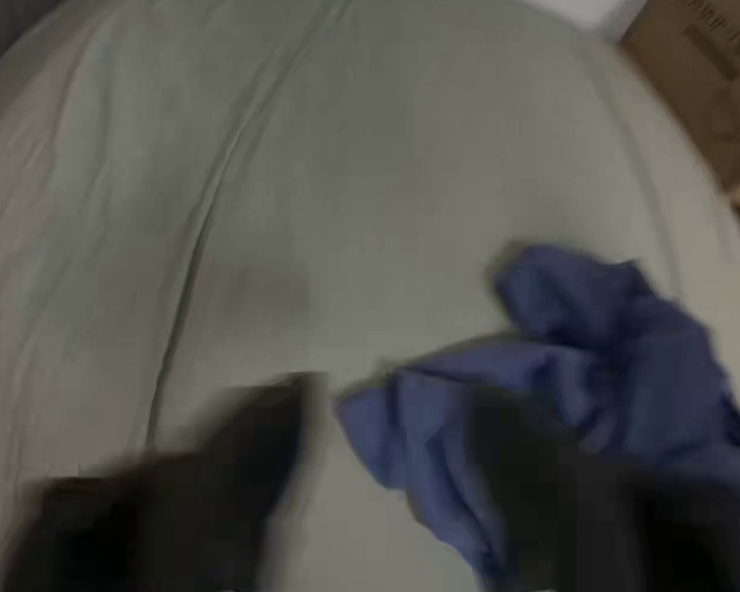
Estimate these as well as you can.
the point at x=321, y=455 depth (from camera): 18.5 cm
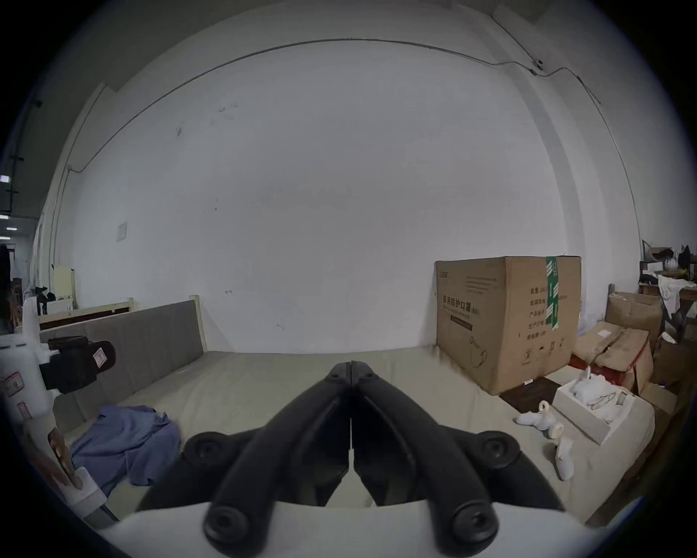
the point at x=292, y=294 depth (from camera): 114.2 cm
